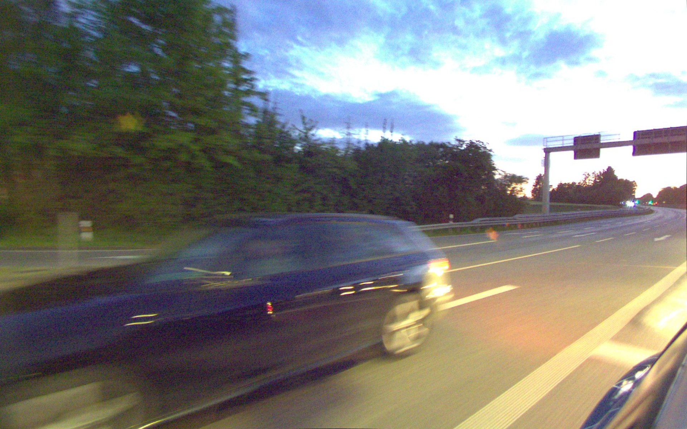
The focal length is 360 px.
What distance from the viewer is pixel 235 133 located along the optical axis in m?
19.1

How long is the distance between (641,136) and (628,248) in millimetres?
25857

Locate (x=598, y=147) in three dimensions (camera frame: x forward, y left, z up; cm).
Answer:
(3421, -2503, 580)

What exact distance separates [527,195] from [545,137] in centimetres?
594

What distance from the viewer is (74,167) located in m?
18.6

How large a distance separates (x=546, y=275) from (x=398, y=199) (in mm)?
19435

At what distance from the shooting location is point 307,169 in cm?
2369

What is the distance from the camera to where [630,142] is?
31.7 metres

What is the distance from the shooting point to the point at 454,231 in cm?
2432

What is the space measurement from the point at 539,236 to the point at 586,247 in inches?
219

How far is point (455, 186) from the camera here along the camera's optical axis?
30466 mm

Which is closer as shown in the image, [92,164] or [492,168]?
[92,164]

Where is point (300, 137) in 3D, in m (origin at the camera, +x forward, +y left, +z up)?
(26.81, 2.93, 5.34)

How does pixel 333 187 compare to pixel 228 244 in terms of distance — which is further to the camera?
pixel 333 187

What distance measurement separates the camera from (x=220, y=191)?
62.5 ft

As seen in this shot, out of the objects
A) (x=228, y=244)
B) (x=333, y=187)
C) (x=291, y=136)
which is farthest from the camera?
(x=291, y=136)

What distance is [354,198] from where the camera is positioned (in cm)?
2387

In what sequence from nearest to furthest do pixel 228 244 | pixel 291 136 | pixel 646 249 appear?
pixel 228 244
pixel 646 249
pixel 291 136

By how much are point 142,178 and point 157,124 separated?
162 inches

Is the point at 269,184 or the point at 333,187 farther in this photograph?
the point at 333,187

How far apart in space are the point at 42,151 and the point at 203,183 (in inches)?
329

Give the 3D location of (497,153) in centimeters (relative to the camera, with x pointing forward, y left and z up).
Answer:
(3050, -1358, 468)

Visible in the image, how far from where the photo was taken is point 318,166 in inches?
909
